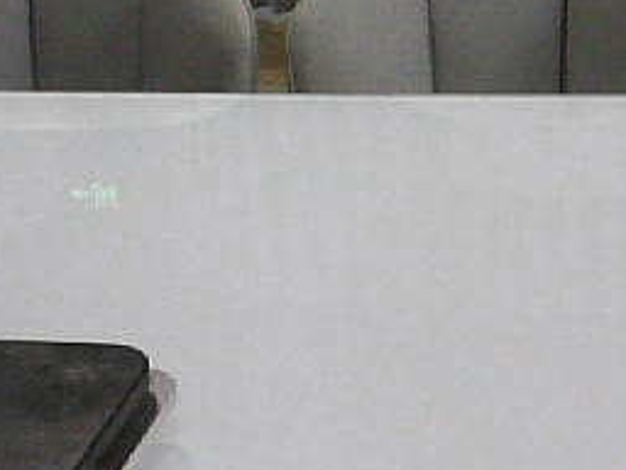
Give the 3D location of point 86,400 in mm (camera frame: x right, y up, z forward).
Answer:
(-80, -59, 444)

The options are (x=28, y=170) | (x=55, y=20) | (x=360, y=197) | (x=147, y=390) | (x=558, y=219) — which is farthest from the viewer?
(x=55, y=20)

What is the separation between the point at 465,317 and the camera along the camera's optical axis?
1.835ft

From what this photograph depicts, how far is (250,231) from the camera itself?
675mm

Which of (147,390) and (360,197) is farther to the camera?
(360,197)

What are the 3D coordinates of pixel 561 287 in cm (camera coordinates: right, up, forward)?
(12.1, -2.6, 58.1)

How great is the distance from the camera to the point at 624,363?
509mm

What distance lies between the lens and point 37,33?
1.263 meters

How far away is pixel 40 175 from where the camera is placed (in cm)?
78.4

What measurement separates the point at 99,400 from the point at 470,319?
18.9 centimetres

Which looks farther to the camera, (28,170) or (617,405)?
(28,170)

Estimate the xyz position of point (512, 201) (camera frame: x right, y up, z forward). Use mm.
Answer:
(114, 19, 683)

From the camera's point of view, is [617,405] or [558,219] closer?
[617,405]

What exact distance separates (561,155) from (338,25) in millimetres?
413

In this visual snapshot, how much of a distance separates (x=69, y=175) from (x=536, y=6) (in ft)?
1.797

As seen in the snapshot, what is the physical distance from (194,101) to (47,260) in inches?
10.87

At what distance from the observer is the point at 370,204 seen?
2.295 feet

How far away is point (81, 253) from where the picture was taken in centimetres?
66.4

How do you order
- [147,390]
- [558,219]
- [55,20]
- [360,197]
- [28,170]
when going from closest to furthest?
[147,390], [558,219], [360,197], [28,170], [55,20]

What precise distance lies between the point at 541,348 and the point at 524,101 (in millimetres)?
359

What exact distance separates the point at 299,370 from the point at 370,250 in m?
0.128

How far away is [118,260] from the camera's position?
650mm

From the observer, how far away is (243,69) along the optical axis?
3.635 feet
